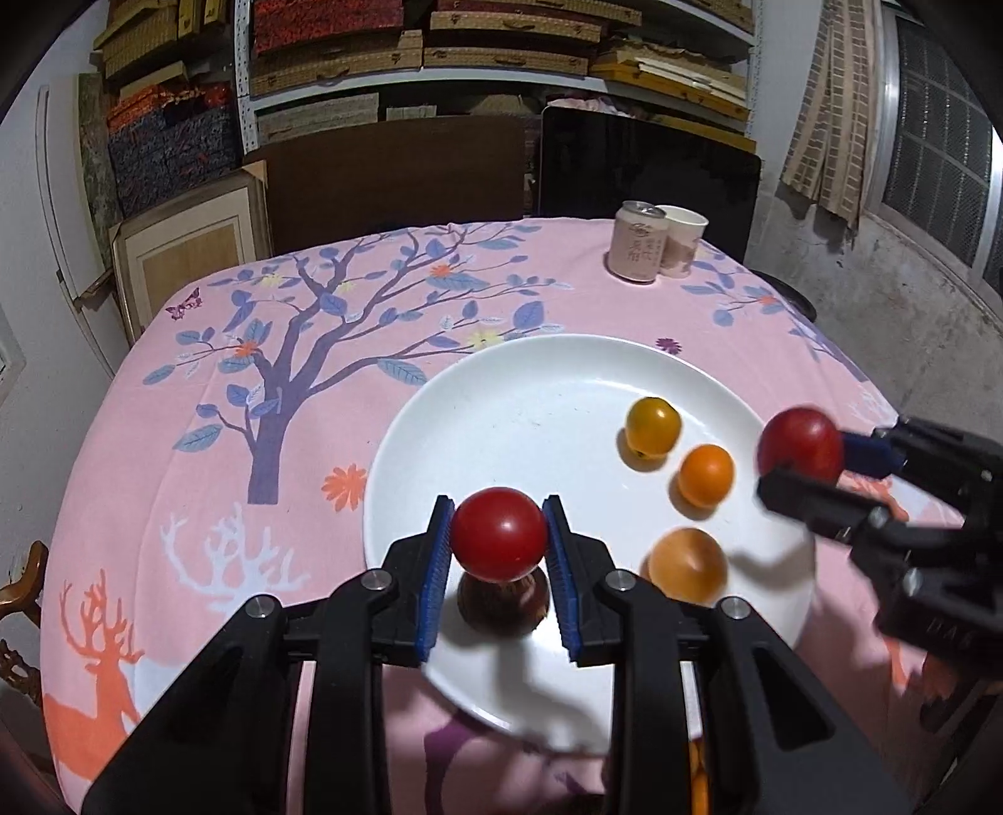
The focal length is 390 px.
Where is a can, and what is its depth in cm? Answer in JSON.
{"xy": [639, 224], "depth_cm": 37.4}
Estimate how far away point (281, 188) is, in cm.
89.6
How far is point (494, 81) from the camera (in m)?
0.90
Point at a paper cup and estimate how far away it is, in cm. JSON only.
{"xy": [687, 224], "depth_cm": 38.5}
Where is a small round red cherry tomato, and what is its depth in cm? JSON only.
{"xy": [499, 530], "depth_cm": 9.9}
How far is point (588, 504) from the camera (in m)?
0.21
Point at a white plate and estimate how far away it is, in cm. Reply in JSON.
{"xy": [531, 414], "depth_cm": 25.3}
